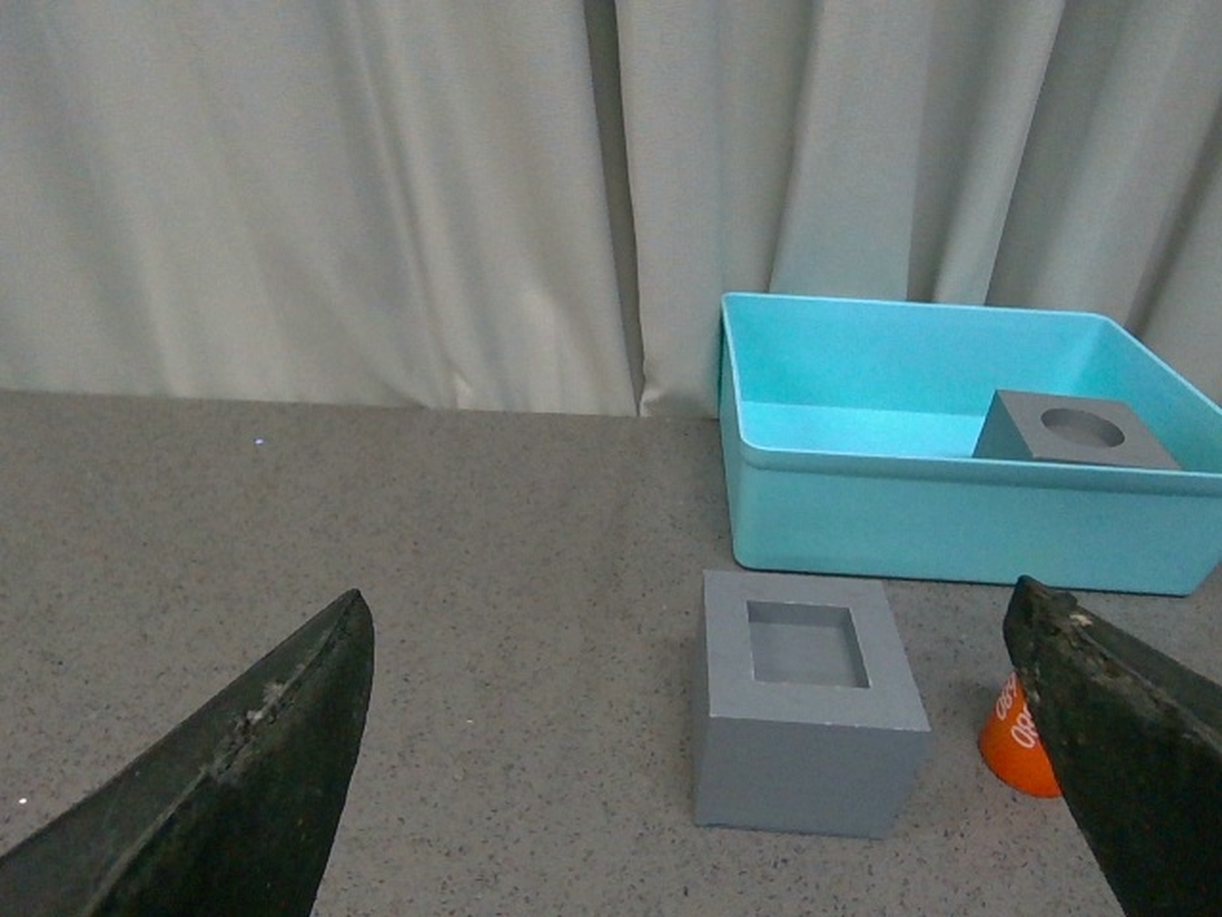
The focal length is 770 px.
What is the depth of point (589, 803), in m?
0.365
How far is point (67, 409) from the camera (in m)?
0.659
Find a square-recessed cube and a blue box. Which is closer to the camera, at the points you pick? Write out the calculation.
Square-recessed cube: at (808, 715), depth ≈ 31.5 cm
Blue box: at (854, 400), depth ≈ 67.2 cm
Depths: 31.5 < 67.2
Closer: square-recessed cube
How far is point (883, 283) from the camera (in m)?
0.614
